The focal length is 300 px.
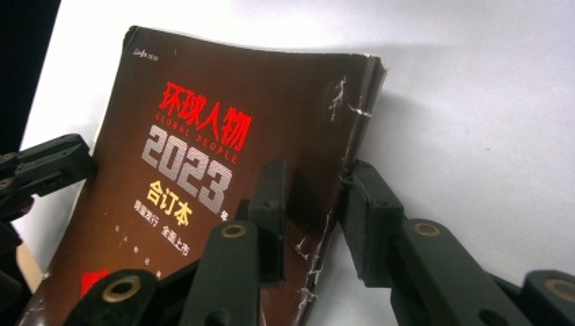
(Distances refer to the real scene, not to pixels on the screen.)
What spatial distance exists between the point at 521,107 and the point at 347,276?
0.077 meters

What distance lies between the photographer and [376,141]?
0.322 feet

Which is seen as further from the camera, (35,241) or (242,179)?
(35,241)

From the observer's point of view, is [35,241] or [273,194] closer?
[273,194]

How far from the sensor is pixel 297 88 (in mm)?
106

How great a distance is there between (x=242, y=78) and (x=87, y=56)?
0.215 m

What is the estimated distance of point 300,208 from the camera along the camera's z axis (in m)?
0.099

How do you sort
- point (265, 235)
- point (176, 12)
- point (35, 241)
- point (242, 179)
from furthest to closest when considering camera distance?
point (35, 241)
point (176, 12)
point (242, 179)
point (265, 235)

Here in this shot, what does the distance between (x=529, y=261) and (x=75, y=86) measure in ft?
1.113

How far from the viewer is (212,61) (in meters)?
0.153

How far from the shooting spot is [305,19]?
0.133m

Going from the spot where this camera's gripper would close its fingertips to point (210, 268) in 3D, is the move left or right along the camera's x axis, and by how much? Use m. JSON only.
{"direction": "left", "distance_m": 0.023}

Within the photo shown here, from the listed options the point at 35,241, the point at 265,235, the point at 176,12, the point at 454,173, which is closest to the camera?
the point at 265,235

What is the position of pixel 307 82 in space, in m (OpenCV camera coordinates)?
(0.007, -0.028, 0.102)

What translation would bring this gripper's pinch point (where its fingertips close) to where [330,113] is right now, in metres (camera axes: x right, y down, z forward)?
(0.005, -0.023, -0.017)

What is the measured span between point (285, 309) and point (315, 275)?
1.6 cm

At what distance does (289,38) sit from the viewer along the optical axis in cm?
13.6

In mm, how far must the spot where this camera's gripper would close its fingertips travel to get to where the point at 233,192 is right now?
35

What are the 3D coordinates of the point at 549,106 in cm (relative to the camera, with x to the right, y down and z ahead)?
(7.3, -1.6, 8.2)

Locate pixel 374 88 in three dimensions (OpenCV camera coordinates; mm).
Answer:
(28, -23, 92)

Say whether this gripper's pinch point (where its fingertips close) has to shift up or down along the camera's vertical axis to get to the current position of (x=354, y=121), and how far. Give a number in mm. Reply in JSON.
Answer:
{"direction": "up", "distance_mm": 19}

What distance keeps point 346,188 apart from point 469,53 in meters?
0.060

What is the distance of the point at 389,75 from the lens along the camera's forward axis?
0.107 meters

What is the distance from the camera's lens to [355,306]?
0.104 m

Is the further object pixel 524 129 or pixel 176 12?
pixel 176 12

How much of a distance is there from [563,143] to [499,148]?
14 mm

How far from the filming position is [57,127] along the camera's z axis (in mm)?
282
